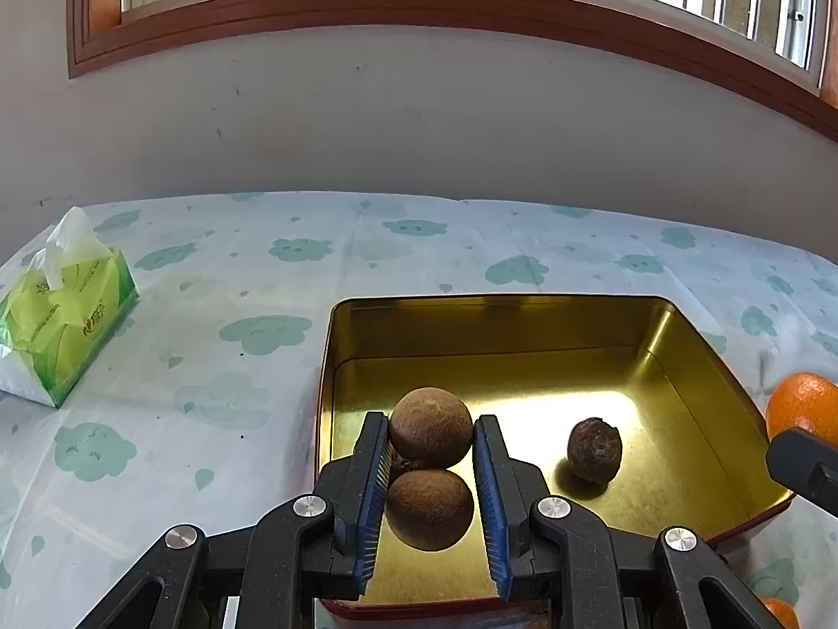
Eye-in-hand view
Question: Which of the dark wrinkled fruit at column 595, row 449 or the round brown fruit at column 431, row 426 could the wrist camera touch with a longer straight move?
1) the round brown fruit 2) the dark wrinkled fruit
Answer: 2)

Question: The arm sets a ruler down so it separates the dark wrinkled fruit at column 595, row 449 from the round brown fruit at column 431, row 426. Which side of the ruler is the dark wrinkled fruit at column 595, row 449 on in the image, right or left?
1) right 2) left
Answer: 1)

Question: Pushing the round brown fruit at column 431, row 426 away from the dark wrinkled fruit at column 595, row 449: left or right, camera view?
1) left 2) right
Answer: 1)

